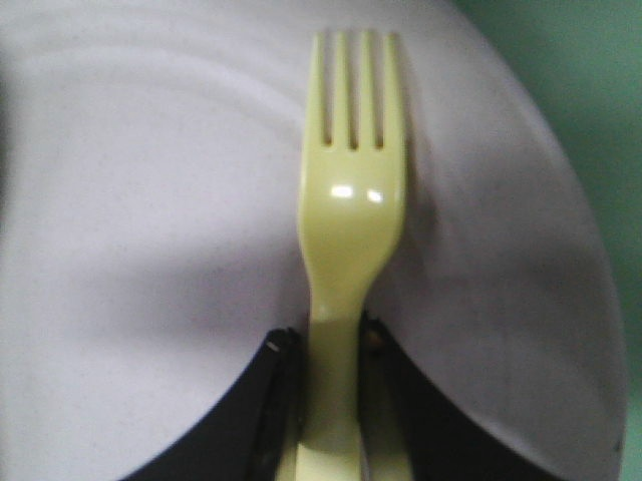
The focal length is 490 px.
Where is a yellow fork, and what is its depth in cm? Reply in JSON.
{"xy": [353, 177], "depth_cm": 10.8}
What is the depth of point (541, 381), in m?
0.106
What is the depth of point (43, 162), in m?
0.127
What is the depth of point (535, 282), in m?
0.102
